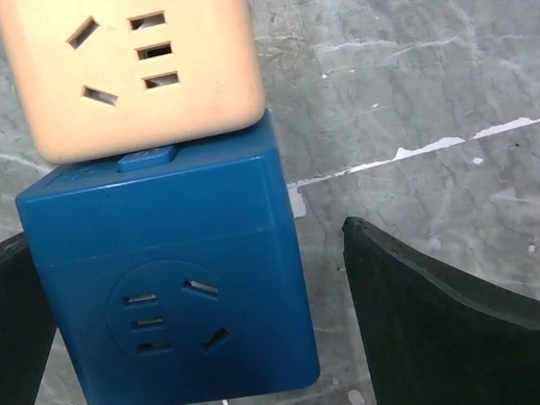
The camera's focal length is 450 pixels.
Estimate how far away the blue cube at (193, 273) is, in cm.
10.2
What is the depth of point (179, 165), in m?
0.095
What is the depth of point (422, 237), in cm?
15.7
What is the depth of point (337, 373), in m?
0.166
